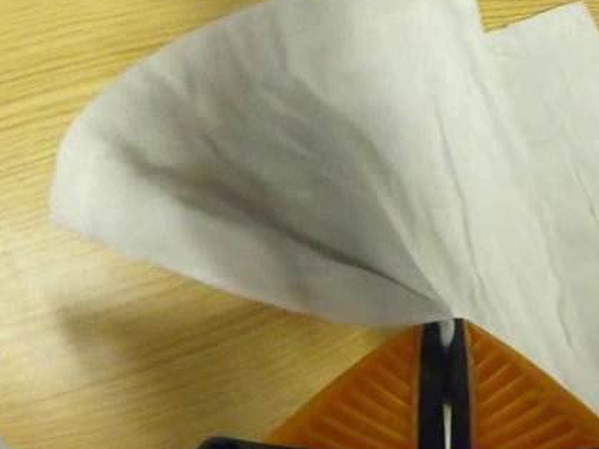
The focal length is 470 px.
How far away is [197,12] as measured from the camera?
0.19 metres

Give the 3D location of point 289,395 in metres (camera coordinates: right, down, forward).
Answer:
(-0.010, 0.086, 0.193)

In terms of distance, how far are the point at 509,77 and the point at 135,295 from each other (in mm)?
242

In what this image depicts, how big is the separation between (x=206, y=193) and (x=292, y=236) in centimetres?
3.9

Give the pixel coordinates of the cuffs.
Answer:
(461,7)

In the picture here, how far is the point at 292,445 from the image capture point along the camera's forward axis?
9.3cm

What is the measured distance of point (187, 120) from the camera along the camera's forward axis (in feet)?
0.59

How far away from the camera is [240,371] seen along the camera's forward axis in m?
0.19

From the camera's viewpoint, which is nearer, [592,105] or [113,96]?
[113,96]

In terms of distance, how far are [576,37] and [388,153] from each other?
0.20 metres

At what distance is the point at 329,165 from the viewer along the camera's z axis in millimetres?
193

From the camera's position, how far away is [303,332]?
0.20m

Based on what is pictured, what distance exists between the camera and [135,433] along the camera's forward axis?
0.576 feet

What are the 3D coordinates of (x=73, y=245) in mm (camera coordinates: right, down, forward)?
(-95, 14, 174)

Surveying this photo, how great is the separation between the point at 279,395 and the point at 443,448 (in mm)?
116

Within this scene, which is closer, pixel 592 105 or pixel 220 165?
pixel 220 165

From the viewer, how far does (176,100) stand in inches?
6.98

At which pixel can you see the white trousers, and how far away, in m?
(403, 172), 0.203 m
